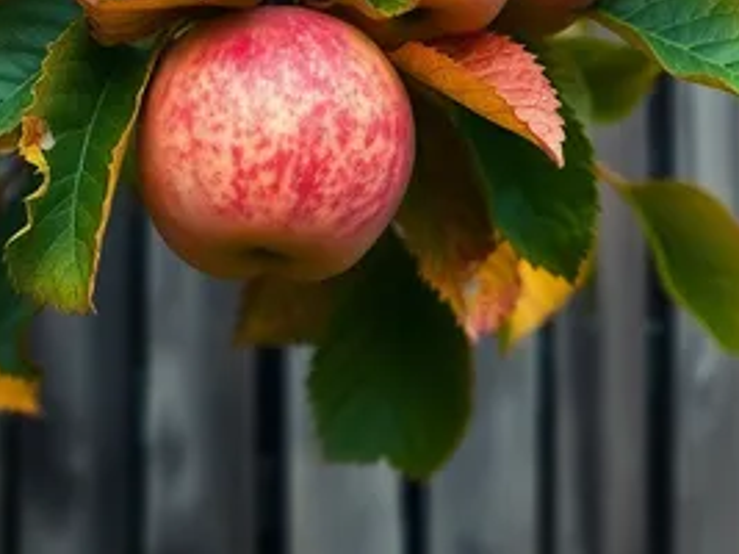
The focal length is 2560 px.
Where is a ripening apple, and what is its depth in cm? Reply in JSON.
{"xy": [275, 145], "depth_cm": 67.6}
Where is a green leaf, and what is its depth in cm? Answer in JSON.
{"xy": [76, 164], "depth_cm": 67.4}
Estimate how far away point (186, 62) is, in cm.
68.7
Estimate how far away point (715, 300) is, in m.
0.903
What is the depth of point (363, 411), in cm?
86.3
